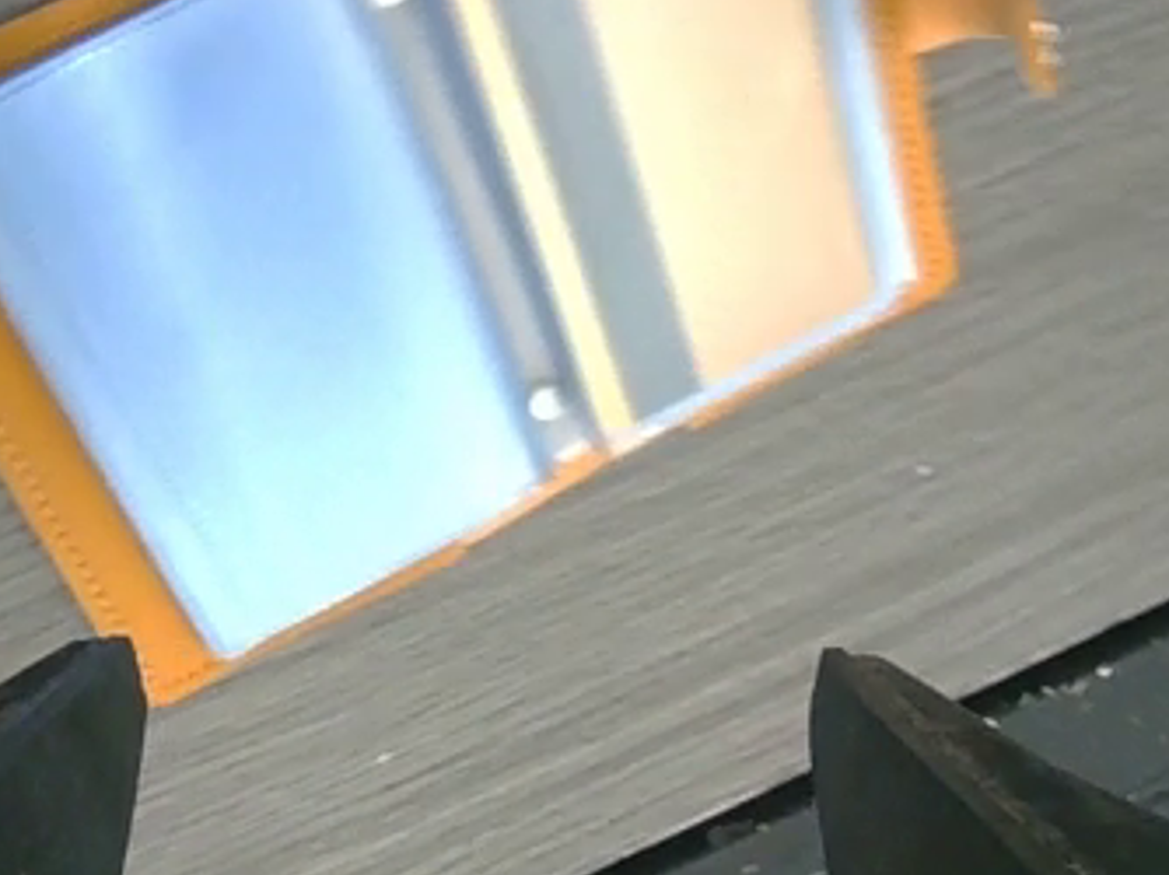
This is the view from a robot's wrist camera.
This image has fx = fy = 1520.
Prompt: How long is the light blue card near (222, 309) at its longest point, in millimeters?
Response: The length of the light blue card near (222, 309) is about 92 millimeters.

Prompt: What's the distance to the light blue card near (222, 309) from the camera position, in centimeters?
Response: The range from the camera to the light blue card near (222, 309) is 21.8 centimeters.

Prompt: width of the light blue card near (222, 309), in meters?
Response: The real width of the light blue card near (222, 309) is roughly 0.062 meters.

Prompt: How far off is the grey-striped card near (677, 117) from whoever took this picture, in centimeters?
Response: The grey-striped card near (677, 117) sits 23.0 centimeters from the camera.

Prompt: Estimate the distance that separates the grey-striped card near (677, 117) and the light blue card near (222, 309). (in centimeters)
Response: Measured point to point, the grey-striped card near (677, 117) and the light blue card near (222, 309) are 7.5 centimeters apart.

